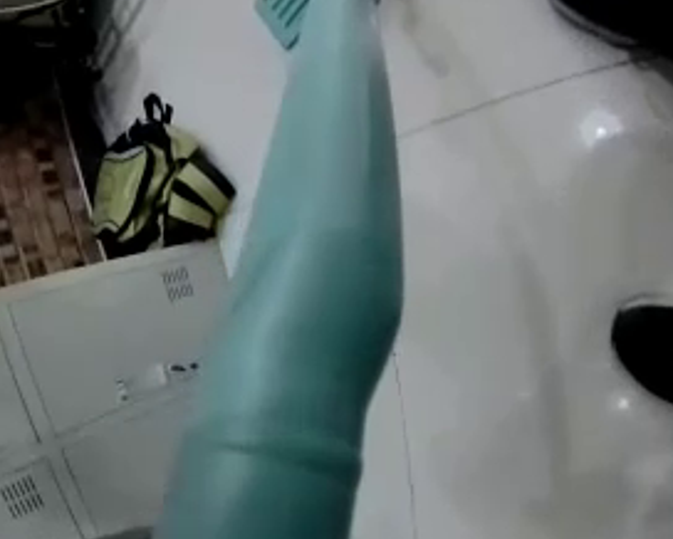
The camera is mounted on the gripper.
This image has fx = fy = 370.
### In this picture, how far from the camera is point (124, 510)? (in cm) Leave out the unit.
52.4

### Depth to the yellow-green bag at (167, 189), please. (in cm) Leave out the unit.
69.7

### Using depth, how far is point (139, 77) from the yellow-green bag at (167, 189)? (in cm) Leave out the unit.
40.1

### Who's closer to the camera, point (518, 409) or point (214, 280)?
point (518, 409)

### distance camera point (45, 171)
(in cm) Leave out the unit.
85.9

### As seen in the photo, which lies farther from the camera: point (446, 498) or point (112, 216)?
point (112, 216)

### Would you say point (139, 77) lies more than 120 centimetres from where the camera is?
no

